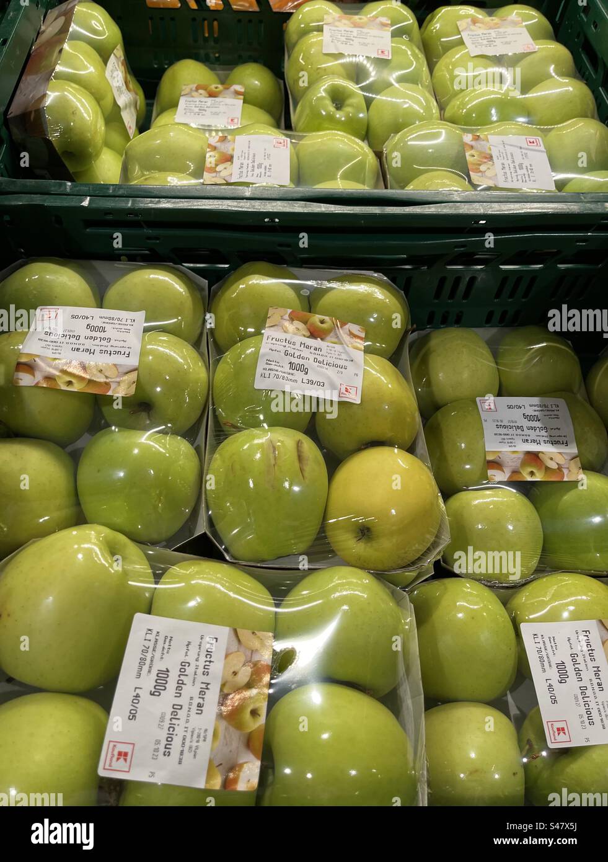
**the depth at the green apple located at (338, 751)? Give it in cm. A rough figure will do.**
39

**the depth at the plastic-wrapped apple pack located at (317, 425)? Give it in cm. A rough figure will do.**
52

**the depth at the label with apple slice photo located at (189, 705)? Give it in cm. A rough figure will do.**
39

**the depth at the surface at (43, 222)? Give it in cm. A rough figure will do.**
55

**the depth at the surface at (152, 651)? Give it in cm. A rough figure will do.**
41

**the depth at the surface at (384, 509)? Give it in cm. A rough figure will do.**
46

